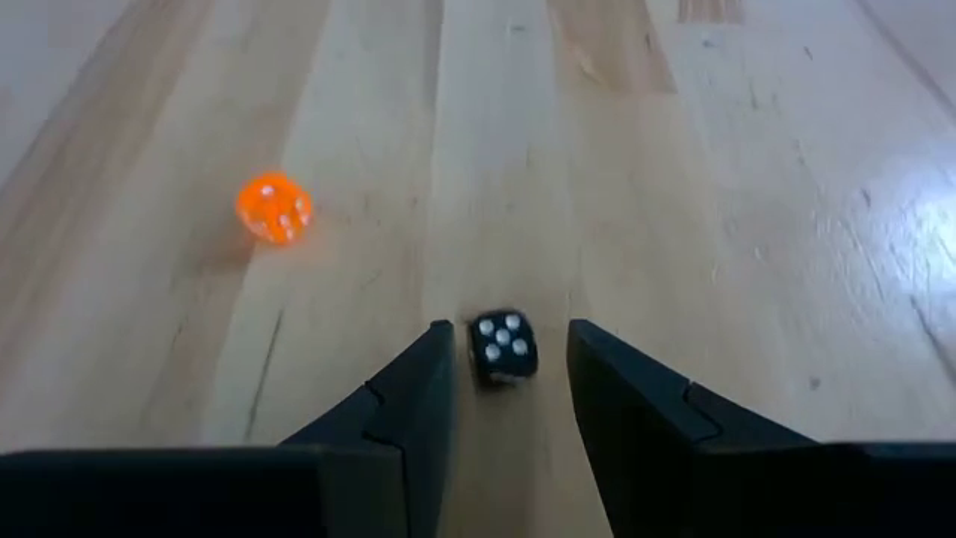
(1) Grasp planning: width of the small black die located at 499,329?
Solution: Edge to edge, the small black die located at 499,329 spans 1.4 centimeters.
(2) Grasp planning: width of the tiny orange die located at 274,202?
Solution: Edge to edge, the tiny orange die located at 274,202 spans 1.8 centimeters.
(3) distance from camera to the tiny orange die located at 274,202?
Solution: The camera is separated from the tiny orange die located at 274,202 by 12.6 centimeters.
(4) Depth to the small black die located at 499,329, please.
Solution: The camera is separated from the small black die located at 499,329 by 10.7 centimeters.
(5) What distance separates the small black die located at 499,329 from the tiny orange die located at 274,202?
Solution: The direct distance between the small black die located at 499,329 and the tiny orange die located at 274,202 works out to 6.7 centimeters.
